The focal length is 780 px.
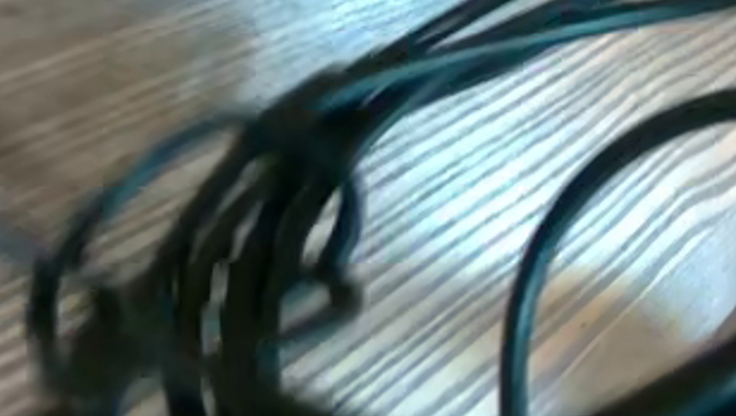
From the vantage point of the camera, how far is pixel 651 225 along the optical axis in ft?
1.12

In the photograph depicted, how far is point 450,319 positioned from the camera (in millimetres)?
267

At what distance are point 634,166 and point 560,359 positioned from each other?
8.8 centimetres

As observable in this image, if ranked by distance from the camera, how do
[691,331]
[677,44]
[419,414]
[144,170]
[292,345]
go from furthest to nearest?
[691,331] > [677,44] > [419,414] > [292,345] > [144,170]

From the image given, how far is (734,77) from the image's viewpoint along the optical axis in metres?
0.38

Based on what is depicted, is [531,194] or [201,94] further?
[531,194]

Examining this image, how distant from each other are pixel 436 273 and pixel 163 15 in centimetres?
12.3

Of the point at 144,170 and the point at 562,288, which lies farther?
the point at 562,288

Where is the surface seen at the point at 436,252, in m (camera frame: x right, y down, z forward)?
(0.023, 0.014, 0.258)

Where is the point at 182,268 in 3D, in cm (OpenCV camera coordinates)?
(-4.5, 1.5, 19.4)

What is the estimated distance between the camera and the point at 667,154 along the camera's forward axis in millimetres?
344

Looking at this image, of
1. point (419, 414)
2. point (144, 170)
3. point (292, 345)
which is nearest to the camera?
point (144, 170)

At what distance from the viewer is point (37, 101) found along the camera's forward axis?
0.562 ft

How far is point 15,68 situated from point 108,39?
0.02 metres

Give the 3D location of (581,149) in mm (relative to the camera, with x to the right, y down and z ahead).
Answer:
(84, -23, 300)

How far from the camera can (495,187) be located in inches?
10.69

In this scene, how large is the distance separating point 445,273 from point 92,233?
12.0 centimetres

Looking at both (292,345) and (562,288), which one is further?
(562,288)

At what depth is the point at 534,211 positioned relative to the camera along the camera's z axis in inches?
11.33

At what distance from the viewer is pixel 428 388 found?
10.45 inches

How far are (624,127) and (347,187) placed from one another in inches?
5.74

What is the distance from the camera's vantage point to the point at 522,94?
274 millimetres

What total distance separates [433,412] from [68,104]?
159 millimetres
